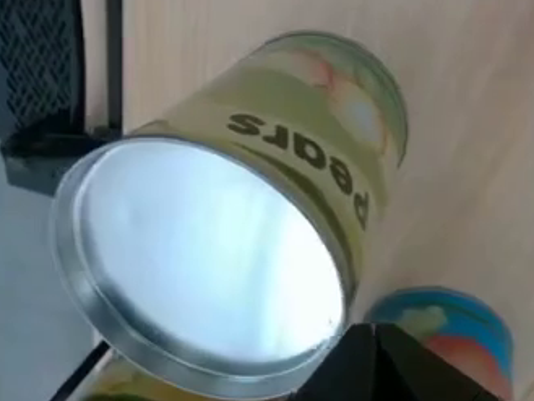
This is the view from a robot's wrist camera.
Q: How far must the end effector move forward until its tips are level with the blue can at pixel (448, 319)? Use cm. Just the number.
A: 8.7
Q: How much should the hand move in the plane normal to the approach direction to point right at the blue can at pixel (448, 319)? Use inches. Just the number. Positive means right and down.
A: [+1.5, +1.5]
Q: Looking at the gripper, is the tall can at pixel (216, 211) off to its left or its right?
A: left
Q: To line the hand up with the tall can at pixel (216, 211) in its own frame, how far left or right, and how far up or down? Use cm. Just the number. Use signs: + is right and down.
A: [-3.2, -2.6]
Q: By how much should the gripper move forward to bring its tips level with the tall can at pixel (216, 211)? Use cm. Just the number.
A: 1.2
